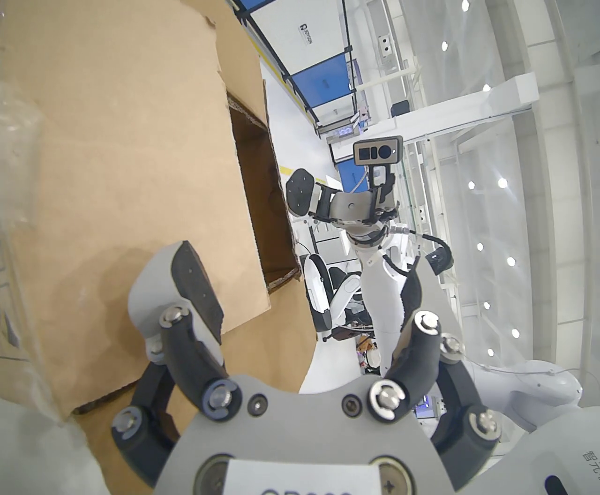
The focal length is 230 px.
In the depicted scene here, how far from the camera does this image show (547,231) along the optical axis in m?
5.862

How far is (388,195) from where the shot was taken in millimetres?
279

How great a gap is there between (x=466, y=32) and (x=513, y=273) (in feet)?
23.477

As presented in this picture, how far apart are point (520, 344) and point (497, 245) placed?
3.125 meters

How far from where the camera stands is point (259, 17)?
2381mm

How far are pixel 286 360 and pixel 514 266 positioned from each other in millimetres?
9203

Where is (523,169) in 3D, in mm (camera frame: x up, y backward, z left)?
(2263, -6075, -6345)

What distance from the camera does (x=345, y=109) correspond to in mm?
5513

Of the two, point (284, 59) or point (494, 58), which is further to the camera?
point (494, 58)

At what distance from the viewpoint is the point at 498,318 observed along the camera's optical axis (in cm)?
683.1

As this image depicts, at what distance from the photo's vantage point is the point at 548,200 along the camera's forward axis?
220.89 inches

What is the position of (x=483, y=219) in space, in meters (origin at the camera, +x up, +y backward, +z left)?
(0.920, -7.036, -5.752)

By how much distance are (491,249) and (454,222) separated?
1405 millimetres

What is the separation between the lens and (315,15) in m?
2.504

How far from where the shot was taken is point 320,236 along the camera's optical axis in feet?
10.780

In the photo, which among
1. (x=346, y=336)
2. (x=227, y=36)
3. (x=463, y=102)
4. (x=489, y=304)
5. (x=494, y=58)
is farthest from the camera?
(x=489, y=304)

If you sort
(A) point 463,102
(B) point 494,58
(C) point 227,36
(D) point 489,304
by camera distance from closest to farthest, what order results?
(C) point 227,36 → (B) point 494,58 → (A) point 463,102 → (D) point 489,304

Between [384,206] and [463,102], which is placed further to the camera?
[463,102]

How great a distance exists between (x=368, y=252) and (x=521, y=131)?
337.66 inches

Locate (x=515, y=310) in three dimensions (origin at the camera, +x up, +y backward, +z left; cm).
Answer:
(-196.9, -662.4, -658.3)

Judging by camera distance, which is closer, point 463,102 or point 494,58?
point 494,58

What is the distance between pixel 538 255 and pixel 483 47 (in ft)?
19.817

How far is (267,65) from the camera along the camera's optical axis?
302.8 centimetres
